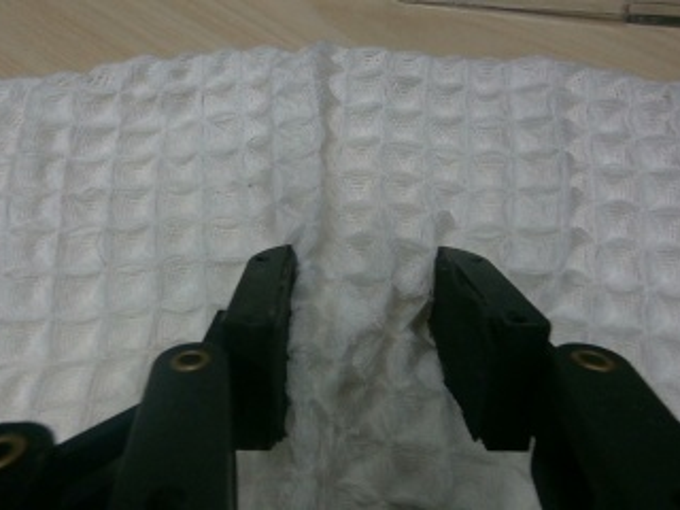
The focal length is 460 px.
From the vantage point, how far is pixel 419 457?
8.9cm

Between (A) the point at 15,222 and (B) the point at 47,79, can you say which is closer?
(A) the point at 15,222

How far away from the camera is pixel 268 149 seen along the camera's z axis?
4.75 inches

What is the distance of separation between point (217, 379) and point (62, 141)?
11.1cm

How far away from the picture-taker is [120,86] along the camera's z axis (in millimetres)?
144

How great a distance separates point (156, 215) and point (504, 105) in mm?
107

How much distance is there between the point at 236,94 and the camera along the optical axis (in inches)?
5.53

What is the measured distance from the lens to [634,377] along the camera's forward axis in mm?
66

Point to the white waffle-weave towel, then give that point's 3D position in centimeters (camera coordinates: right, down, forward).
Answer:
[90,213], at (-6.1, -1.0, 11.1)

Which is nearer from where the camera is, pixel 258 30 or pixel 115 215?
pixel 115 215

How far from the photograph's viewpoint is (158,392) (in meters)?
0.061

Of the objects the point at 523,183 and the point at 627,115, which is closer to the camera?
the point at 523,183

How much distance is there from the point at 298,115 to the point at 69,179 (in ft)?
0.208

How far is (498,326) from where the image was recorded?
0.072 m

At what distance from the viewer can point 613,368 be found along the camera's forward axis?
6.8 centimetres

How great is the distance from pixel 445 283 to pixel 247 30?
0.383 ft

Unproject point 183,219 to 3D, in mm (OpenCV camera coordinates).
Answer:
(-38, -9, 112)

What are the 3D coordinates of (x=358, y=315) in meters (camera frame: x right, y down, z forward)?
(0.004, 0.012, 0.095)
